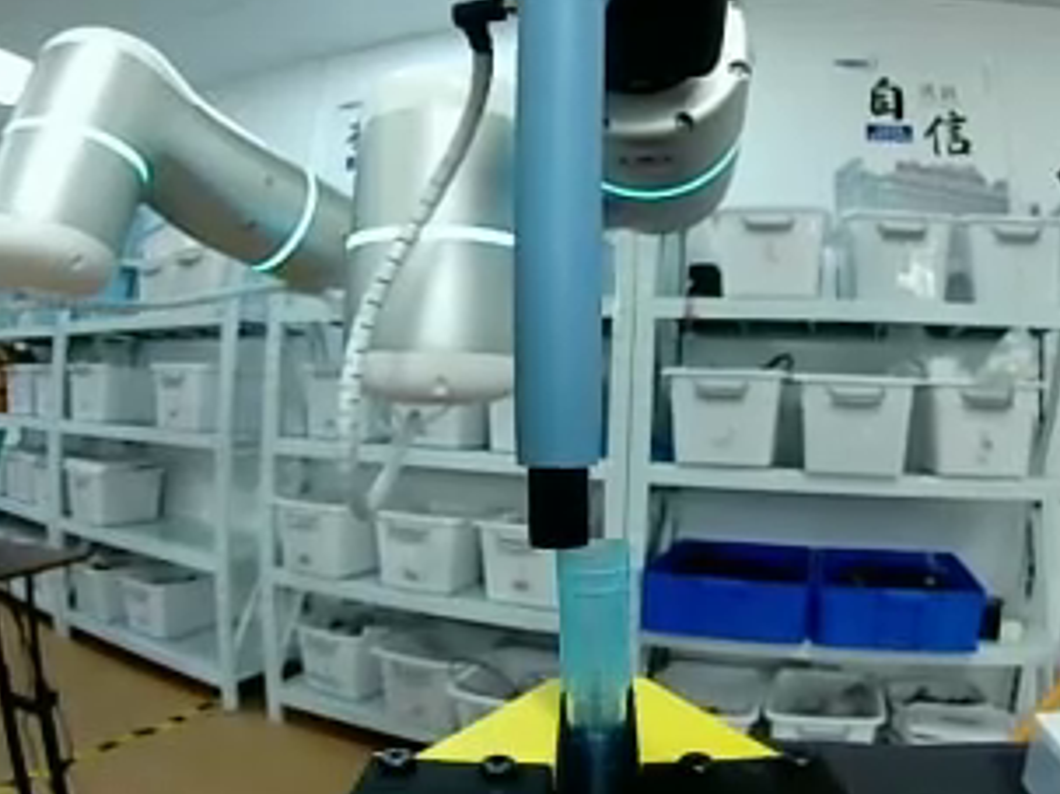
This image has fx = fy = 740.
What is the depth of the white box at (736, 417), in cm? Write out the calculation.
Real span ≈ 24.5 cm
Opposite edges: (673, 417), (774, 417)
Span in the image = 774 − 673 = 101 px
Distance from the camera = focal length × real span ÷ span in the image = 740 × 24.5 ÷ 101 = 179.5 cm
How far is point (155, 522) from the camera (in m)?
2.72
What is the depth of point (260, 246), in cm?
54.8
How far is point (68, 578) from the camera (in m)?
2.63
